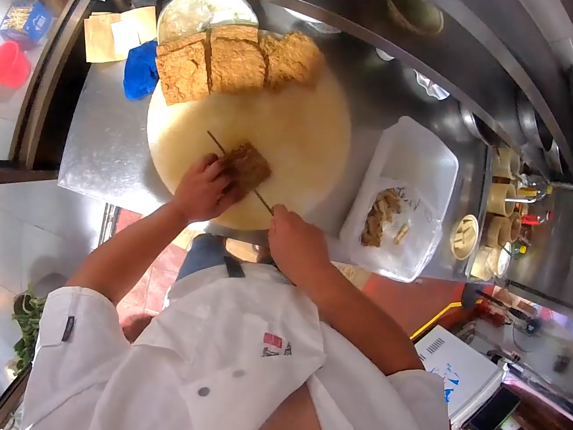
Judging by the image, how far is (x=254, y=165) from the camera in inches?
22.21

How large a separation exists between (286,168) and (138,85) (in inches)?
16.05

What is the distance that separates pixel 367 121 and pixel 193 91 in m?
0.51

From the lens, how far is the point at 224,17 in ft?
1.74

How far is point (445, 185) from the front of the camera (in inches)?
27.78

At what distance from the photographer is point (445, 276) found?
96.1 centimetres

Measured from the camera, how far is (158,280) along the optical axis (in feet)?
4.74

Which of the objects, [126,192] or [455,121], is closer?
[126,192]

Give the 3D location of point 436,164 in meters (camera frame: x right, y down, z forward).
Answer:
(0.440, -0.131, 0.689)

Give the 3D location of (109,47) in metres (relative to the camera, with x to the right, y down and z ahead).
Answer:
(-0.420, -0.405, 0.457)

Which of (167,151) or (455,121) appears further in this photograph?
(455,121)

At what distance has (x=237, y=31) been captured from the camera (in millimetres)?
479

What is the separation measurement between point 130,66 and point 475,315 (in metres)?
3.36

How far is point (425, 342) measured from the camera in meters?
1.96

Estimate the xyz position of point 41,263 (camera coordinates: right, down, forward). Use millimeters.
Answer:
(-1539, 377, 1180)

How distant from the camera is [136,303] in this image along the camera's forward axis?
4.856 feet

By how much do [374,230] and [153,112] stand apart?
63.5 centimetres

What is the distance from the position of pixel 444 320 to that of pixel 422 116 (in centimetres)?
220.3

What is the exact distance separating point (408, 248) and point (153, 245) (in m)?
0.70

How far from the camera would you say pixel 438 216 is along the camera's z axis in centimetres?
73.9
